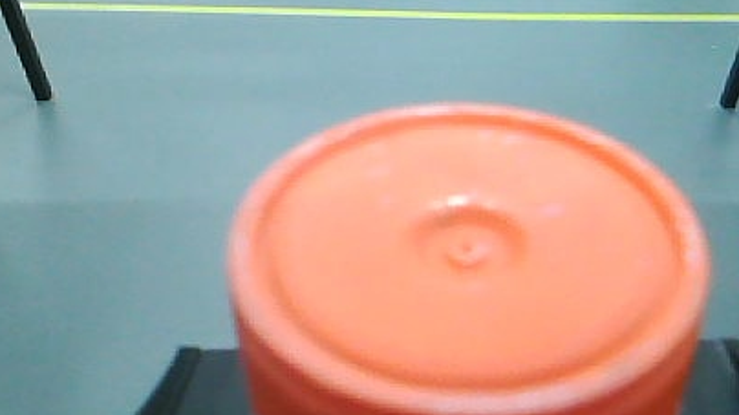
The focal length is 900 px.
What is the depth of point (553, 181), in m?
0.088
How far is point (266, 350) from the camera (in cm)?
7.5
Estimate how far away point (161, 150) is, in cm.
224.7
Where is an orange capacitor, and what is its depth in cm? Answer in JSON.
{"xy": [471, 284], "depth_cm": 7.9}
